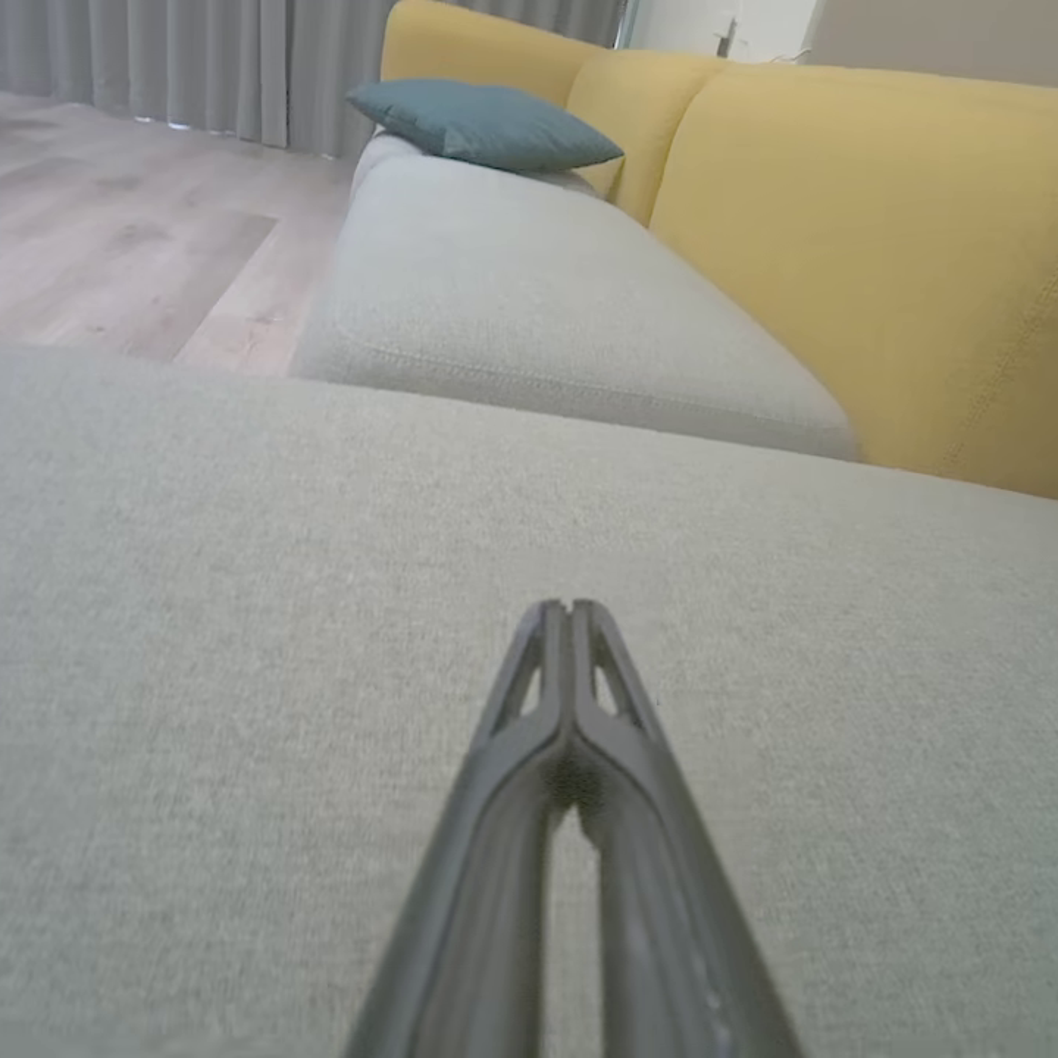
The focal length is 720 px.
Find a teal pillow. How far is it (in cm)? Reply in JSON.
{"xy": [494, 127], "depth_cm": 151.1}
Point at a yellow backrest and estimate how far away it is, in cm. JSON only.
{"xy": [1010, 252], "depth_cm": 63.3}
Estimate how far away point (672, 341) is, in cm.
71.7
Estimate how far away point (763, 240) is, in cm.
106.5
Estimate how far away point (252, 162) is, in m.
2.712
